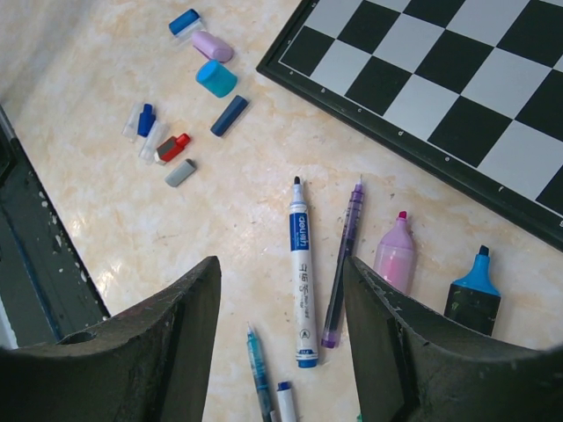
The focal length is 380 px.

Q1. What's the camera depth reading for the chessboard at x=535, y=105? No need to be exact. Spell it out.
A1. Twenty-one centimetres.

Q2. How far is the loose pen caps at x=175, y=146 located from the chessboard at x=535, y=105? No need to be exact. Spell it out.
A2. Twenty-nine centimetres.

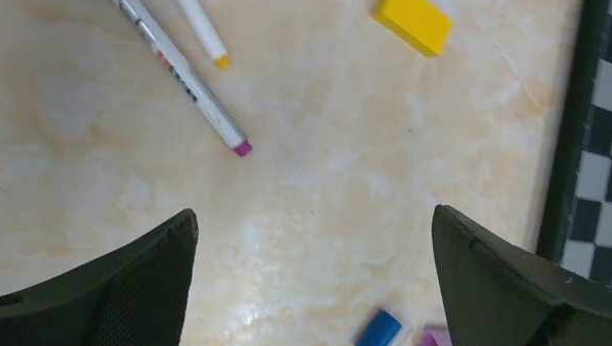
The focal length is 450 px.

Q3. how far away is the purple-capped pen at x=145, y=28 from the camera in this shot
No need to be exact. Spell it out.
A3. Twenty-one centimetres.

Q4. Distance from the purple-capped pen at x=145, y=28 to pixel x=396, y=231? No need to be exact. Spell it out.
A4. Nineteen centimetres.

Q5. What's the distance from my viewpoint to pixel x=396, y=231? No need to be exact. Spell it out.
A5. Thirty centimetres.

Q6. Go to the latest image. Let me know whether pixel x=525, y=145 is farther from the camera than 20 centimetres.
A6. Yes.

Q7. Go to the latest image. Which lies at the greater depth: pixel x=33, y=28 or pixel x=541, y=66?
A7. Pixel x=541, y=66.

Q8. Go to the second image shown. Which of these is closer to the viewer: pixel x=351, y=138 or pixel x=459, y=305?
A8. Pixel x=459, y=305.

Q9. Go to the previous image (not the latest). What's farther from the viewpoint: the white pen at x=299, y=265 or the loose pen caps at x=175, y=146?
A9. The loose pen caps.

